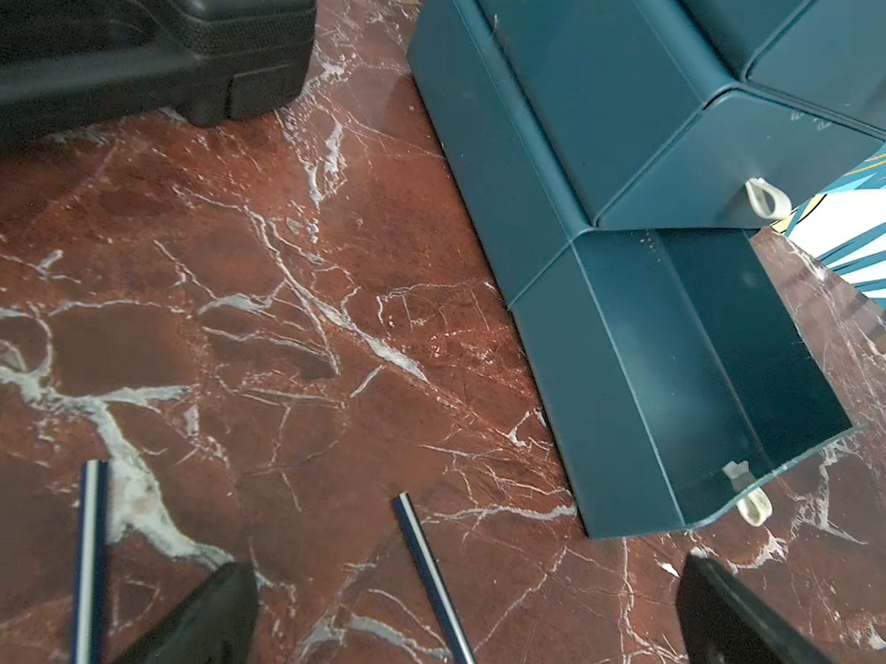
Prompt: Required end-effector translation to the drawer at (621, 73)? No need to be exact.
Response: right 6 centimeters, up 9 centimeters and forward 14 centimeters

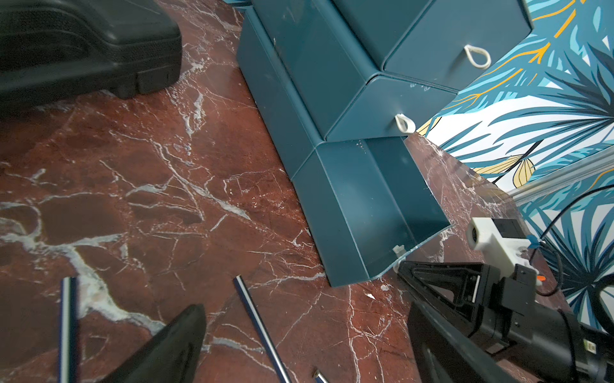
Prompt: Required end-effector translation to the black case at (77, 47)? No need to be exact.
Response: left 19 centimeters, up 11 centimeters and forward 14 centimeters

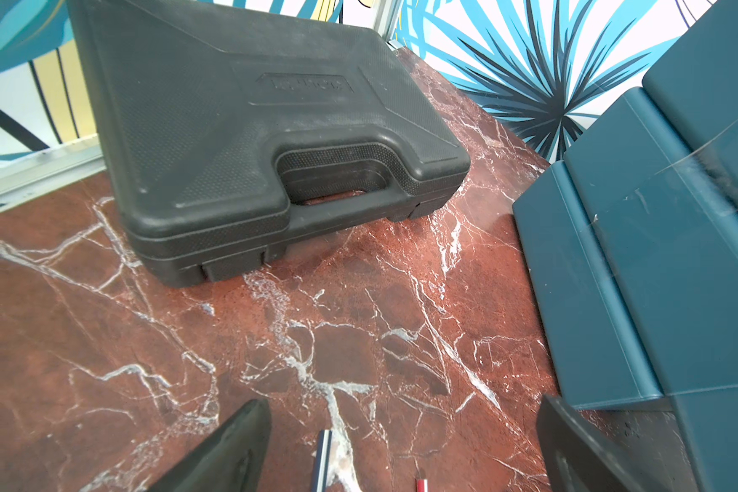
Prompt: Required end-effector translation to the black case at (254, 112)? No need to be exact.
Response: left 9 centimeters, up 8 centimeters and forward 13 centimeters

